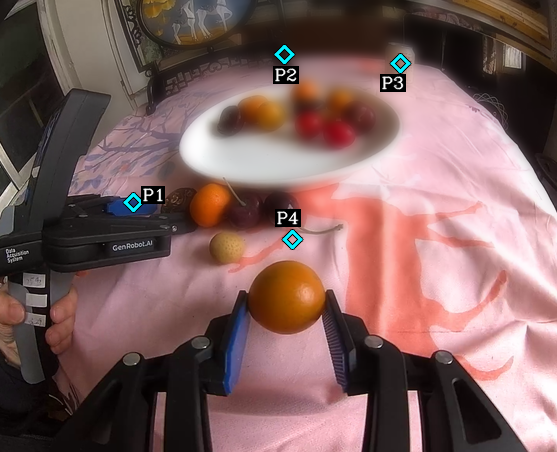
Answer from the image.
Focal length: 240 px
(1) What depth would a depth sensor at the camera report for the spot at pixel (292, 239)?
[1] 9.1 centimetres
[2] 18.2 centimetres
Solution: [2]
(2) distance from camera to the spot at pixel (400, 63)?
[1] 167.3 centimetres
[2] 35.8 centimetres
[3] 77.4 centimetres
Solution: [2]
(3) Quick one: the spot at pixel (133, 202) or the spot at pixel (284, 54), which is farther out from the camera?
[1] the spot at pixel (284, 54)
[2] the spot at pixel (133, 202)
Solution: [1]
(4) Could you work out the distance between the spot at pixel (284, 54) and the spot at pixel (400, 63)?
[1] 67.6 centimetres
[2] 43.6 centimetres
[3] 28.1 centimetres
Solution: [3]
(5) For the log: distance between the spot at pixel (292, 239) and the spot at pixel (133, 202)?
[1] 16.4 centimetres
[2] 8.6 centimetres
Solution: [1]
